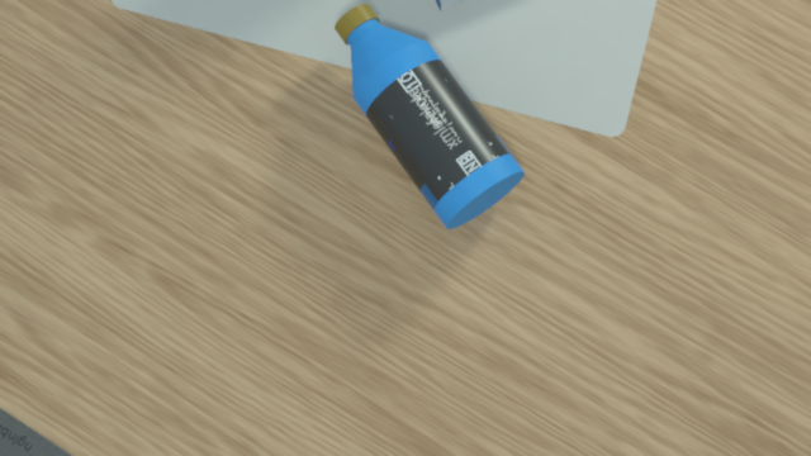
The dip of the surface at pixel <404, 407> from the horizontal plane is 0°.
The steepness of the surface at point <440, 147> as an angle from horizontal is 18°.
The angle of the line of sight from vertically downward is 14°.
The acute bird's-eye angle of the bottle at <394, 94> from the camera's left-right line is 55°.
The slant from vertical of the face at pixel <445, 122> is 85°.
